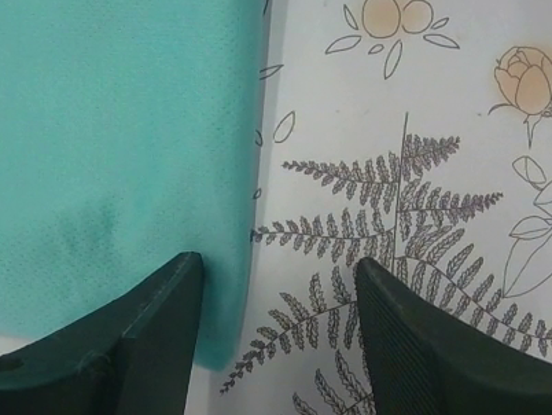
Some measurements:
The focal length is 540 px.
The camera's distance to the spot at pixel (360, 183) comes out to 152 millimetres.
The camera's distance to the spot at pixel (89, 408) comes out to 66 millimetres.
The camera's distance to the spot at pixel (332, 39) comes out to 151 millimetres.
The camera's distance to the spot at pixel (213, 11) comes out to 150 millimetres.
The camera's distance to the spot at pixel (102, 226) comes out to 158 millimetres.
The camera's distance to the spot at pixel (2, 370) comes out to 70 millimetres.
